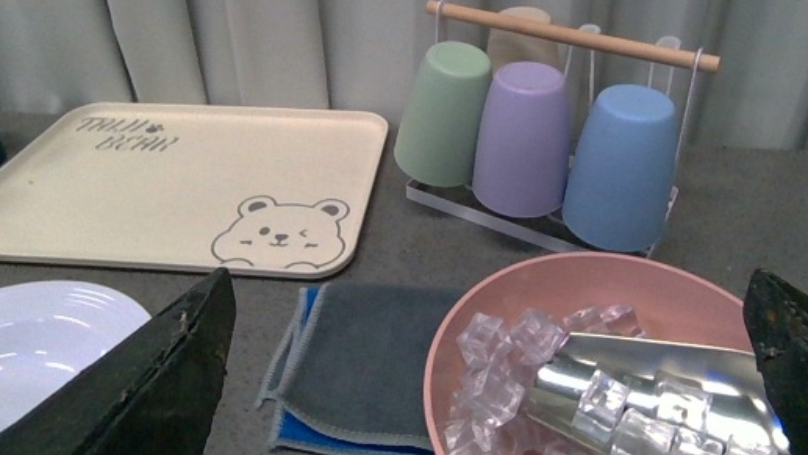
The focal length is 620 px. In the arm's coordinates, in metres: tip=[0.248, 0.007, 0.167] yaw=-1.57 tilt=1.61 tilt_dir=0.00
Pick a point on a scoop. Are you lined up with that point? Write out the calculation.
Scoop: pixel (725, 372)
Where the gripper would land if lowered vertically: below the picture
Gap right in the picture ≈ 0.135 m
Gap up in the picture ≈ 0.141 m
Picture right, in the arm's axes = (cos(yaw), sin(yaw)) = (cos(-1.57), sin(-1.57)) = (0.001, -1.000)
Picture up, in the arm's axes = (-sin(yaw), cos(yaw)) = (1.000, 0.001)
Move = gap right × picture right + gap up × picture up = 0.135 × (0.001, -1.000) + 0.141 × (1.000, 0.001) = (0.141, -0.135) m
Target = tip + move = (0.248, 0.007) + (0.141, -0.135) = (0.389, -0.128) m
Distance to move = √(0.141² + (-0.135)²) = 0.195 m
Lined up (within 0.02 m)? 0.195 ≥ 0.02, so no
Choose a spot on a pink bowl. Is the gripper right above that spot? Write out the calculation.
Pink bowl: pixel (680, 308)
Where the gripper would land if lowered vertically: below the picture
Gap right in the picture ≈ 0.139 m
Gap up in the picture ≈ 0.208 m
Picture right, in the arm's axes = (cos(yaw), sin(yaw)) = (cos(-1.57), sin(-1.57)) = (0.001, -1.000)
Picture up, in the arm's axes = (-sin(yaw), cos(yaw)) = (1.000, 0.001)
Move = gap right × picture right + gap up × picture up = 0.139 × (0.001, -1.000) + 0.208 × (1.000, 0.001) = (0.208, -0.139) m
Target = tip + move = (0.248, 0.007) + (0.208, -0.139) = (0.456, -0.132) m
Distance to move = √(0.208² + (-0.139)²) = 0.250 m
Lined up (within 0.02 m)? 0.250 ≥ 0.02, so no
